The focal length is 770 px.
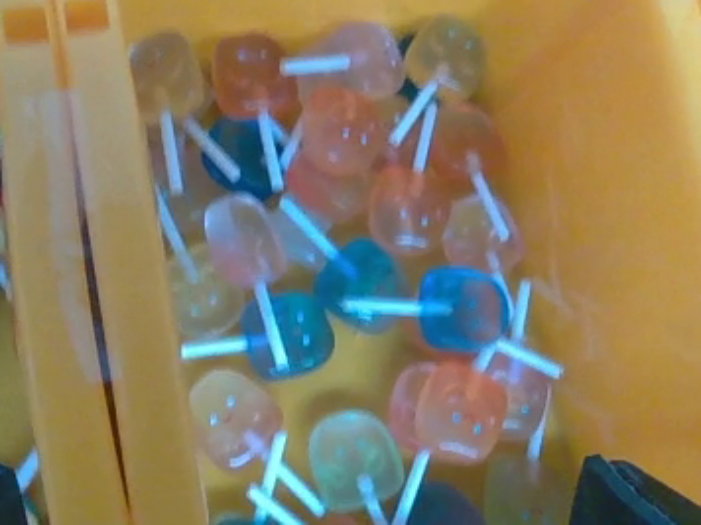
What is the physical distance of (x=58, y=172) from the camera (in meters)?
0.12

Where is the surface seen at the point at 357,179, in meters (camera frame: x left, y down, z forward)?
(-0.002, -0.022, 0.205)

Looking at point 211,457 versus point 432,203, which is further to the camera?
point 432,203

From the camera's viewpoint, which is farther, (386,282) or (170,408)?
(386,282)

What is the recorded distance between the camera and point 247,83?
0.20 m

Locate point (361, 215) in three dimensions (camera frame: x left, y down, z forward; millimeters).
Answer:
(-3, -13, 208)

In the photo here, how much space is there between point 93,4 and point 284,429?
0.11 metres

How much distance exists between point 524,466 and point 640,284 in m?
0.06

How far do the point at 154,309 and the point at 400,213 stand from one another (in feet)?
0.33

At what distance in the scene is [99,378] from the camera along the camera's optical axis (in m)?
0.12

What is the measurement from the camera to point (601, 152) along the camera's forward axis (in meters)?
0.18

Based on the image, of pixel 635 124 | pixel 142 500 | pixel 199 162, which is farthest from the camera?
pixel 199 162

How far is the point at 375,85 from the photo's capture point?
0.21 m

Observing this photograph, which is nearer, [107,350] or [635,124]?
[107,350]

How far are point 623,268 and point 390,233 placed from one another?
0.06m

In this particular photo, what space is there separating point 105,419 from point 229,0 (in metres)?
0.11

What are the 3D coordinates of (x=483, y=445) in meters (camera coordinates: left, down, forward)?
(-0.033, 0.045, 0.196)

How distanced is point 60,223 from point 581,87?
0.13 metres

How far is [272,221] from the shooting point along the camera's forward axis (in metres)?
0.20

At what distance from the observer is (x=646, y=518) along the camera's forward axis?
0.08m

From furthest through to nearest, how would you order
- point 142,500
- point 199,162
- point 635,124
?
point 199,162
point 635,124
point 142,500

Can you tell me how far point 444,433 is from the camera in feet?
0.64

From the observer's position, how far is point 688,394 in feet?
0.56
